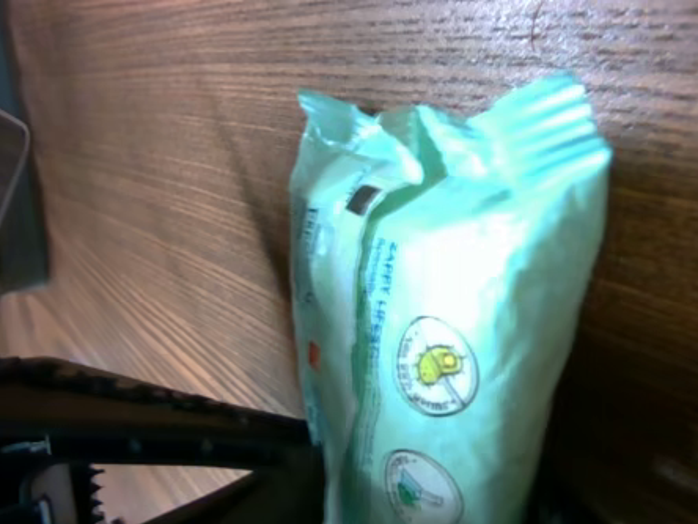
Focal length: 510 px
the green gummy bag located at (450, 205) distance from fingertips = 51 millimeters
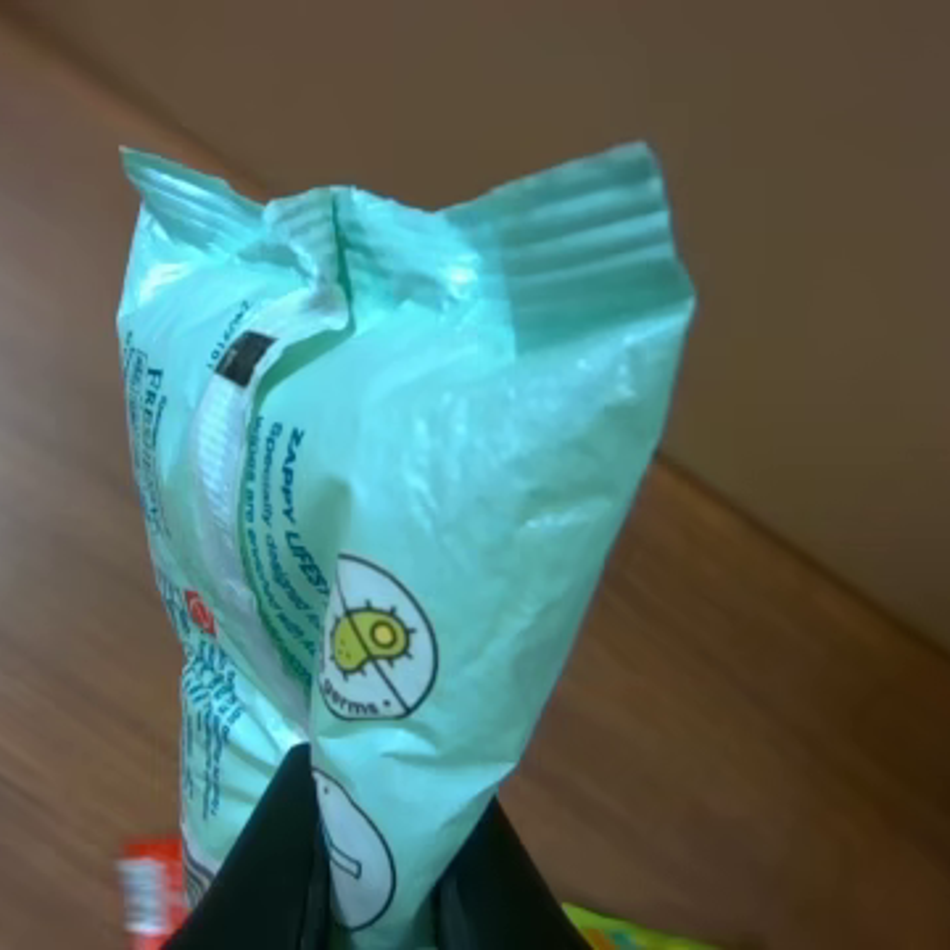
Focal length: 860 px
the pale teal packet located at (368, 537) distance from fingertips = 45 millimeters
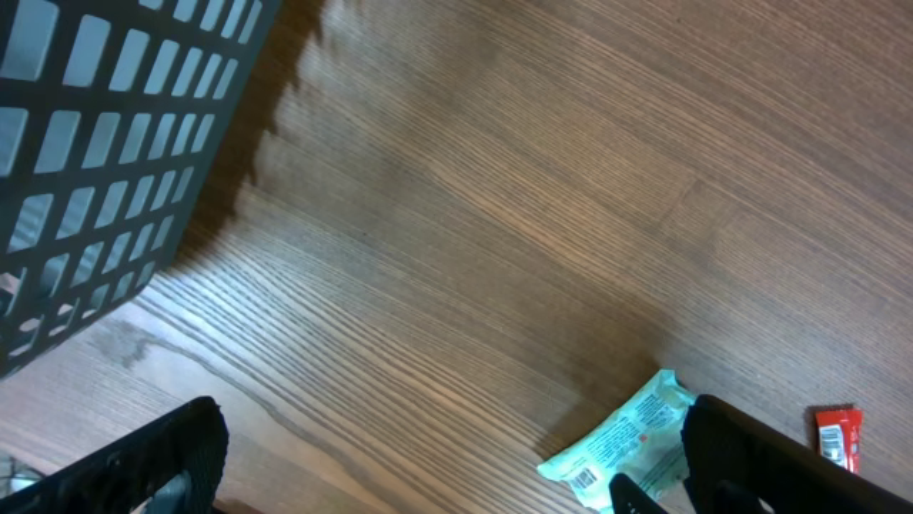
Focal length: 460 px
the green packet located at (632, 447) distance from fingertips = 304 millimeters
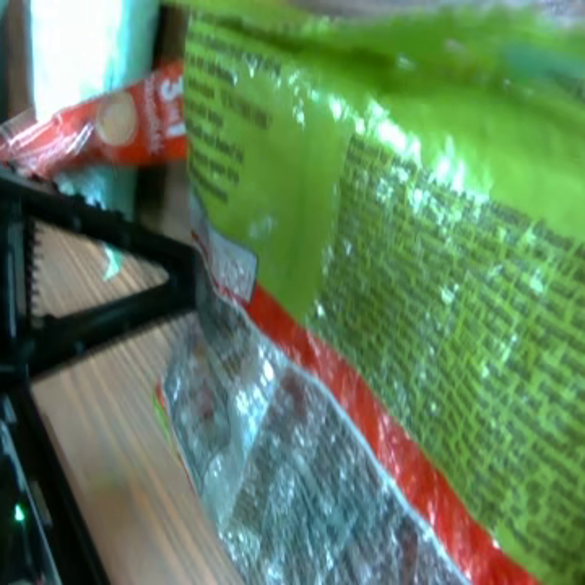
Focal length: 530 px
the packet located at (122, 129) distance from fingertips = 118 millimeters
